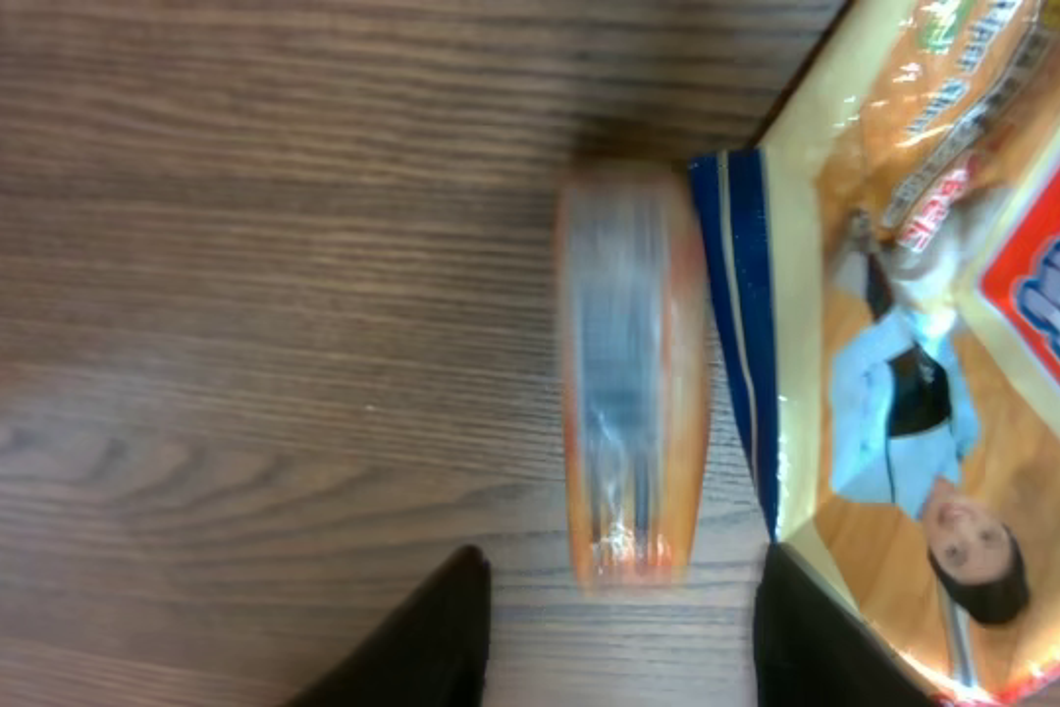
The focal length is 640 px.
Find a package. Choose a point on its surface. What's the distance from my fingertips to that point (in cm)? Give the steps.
Where the fingertips would meet: at (606, 581), depth: about 9.5 cm
Package: at (633, 295), depth: about 11.0 cm
Ahead = object depth - fingertip depth = 11.0 - 9.5 = 1.5 cm
Right of the fingertips: about 0.4 cm
Down from the fingertips: about -4.4 cm
Straight-line distance = sqrt(ahead^2 + right^2 + down^2) = sqrt(1.5^2 + 0.4^2 + (-4.4)^2) = 4.7 cm
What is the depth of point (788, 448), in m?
0.120
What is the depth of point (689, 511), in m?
0.125
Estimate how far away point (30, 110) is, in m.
0.168
